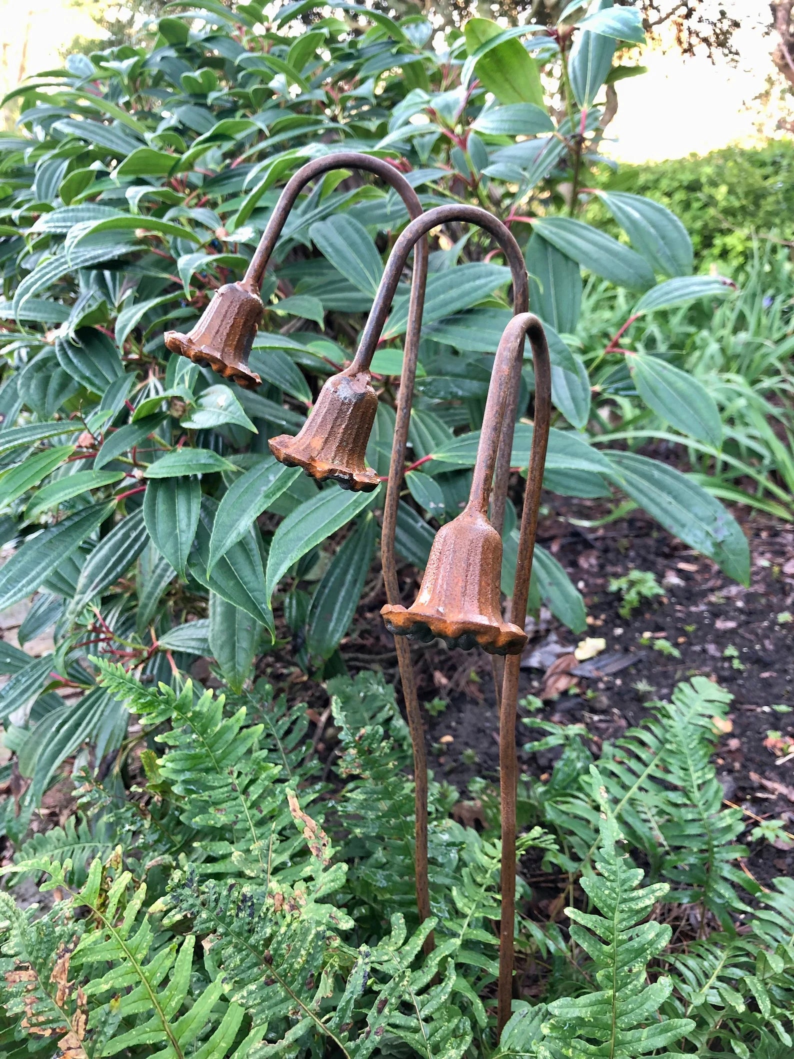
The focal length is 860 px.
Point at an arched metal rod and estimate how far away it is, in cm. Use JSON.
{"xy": [397, 442], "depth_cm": 46.7}
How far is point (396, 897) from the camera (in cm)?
57.2
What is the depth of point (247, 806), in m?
0.55
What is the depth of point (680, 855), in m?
0.62
